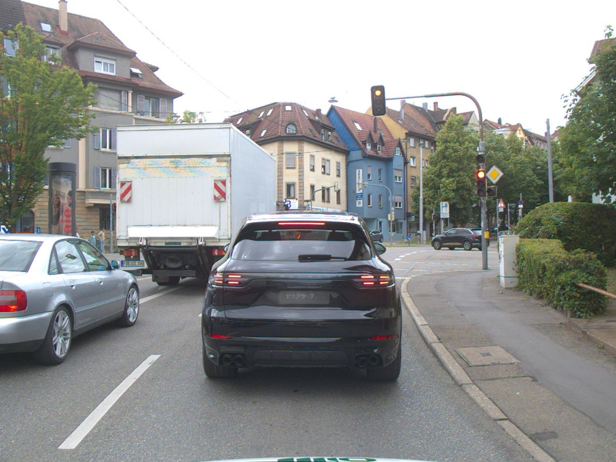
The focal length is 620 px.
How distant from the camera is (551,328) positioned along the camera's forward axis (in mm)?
8429

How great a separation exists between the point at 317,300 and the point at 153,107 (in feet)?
191

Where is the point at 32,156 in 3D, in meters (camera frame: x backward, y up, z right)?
(-29.00, 3.35, -12.97)

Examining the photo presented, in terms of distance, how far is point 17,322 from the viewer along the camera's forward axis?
6.02m

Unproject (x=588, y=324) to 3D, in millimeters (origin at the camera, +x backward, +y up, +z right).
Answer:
(-7984, -1135, 3567)

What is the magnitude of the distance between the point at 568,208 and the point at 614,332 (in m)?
9.28

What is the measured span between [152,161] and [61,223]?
2235 centimetres

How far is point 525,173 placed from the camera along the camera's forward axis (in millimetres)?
69298

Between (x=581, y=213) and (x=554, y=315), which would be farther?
(x=581, y=213)

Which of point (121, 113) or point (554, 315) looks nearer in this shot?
point (554, 315)

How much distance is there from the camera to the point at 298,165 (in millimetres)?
69210

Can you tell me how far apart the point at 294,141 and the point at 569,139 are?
5300 centimetres

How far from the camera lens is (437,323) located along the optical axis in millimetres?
9008

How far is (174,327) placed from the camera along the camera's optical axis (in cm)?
903

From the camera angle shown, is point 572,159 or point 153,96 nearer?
point 572,159

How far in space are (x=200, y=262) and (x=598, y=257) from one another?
7.94 meters

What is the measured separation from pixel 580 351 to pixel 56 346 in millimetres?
5750

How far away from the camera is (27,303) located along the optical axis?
6168 millimetres

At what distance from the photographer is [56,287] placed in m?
6.74

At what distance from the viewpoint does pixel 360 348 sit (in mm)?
5549

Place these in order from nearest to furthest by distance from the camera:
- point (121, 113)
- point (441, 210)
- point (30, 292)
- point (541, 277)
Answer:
1. point (30, 292)
2. point (541, 277)
3. point (121, 113)
4. point (441, 210)

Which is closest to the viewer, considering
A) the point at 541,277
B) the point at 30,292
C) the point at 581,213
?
the point at 30,292

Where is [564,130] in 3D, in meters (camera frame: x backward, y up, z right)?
(-17.55, 2.68, 7.19)
